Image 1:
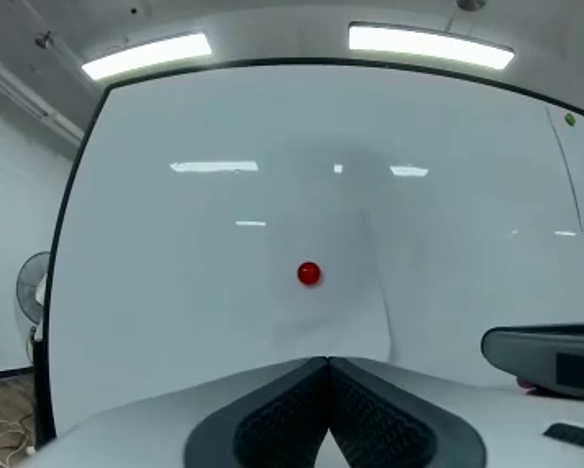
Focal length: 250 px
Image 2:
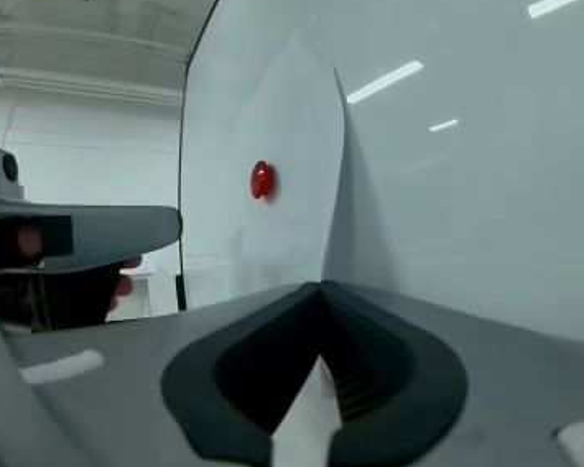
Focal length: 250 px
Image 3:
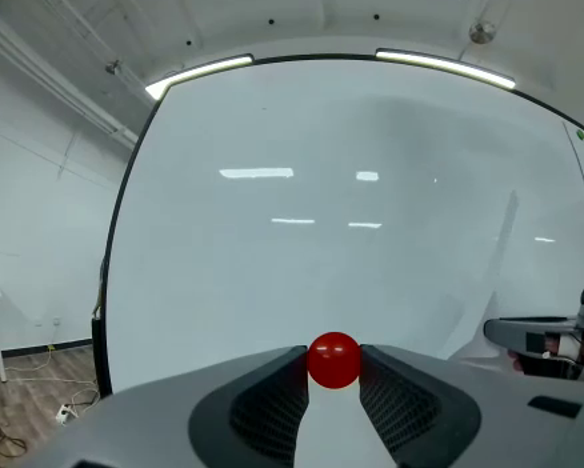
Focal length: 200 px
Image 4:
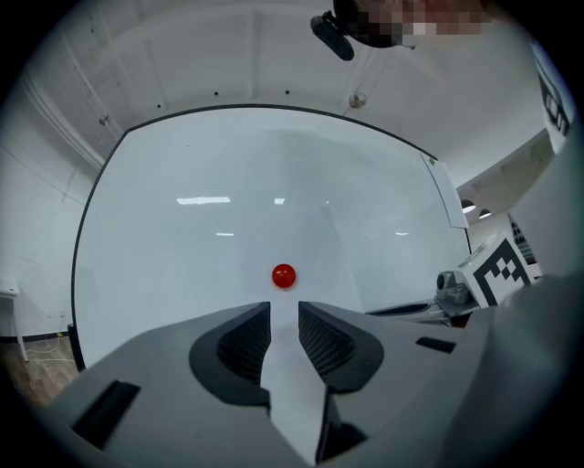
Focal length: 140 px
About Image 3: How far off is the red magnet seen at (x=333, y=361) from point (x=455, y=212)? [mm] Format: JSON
{"answer_mm": 263}

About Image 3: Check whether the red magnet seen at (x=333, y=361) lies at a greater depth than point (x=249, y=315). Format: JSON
{"answer": false}

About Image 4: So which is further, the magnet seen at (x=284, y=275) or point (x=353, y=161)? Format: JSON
{"answer": "point (x=353, y=161)"}

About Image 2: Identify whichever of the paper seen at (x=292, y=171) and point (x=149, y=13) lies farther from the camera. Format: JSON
{"answer": "point (x=149, y=13)"}

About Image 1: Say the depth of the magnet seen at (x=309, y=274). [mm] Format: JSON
{"answer_mm": 316}

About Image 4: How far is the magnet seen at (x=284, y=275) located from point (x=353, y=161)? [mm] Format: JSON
{"answer_mm": 257}

